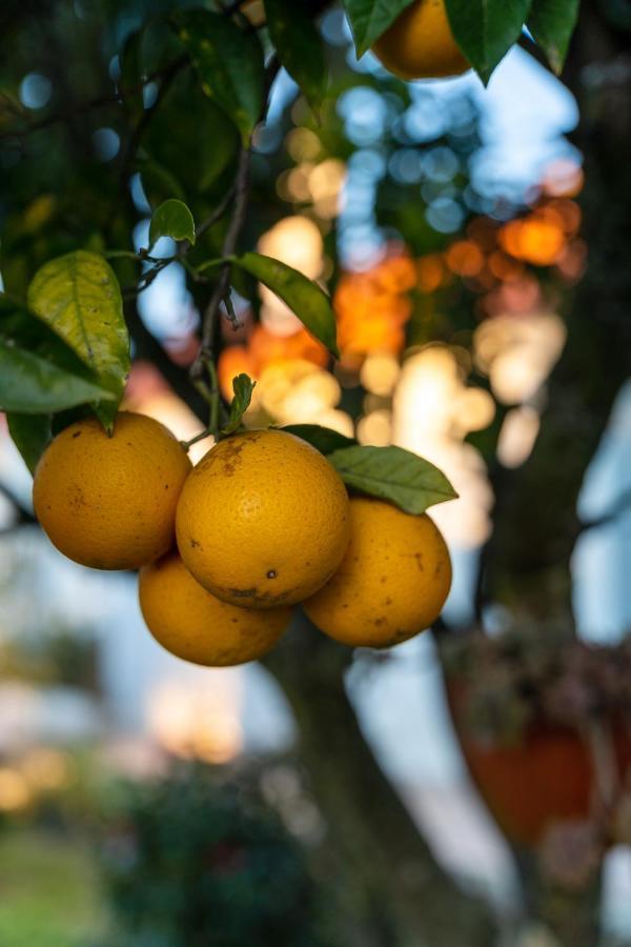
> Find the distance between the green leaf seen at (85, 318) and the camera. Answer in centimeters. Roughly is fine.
Maybe 63 cm.
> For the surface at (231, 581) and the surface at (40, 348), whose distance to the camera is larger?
Looks like the surface at (231, 581).
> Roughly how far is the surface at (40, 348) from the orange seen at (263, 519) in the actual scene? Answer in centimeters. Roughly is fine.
Approximately 13 cm.
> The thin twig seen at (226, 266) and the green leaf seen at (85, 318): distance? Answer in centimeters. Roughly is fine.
Around 8 cm.
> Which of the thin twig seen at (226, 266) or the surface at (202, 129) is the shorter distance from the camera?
I'd say the thin twig seen at (226, 266).
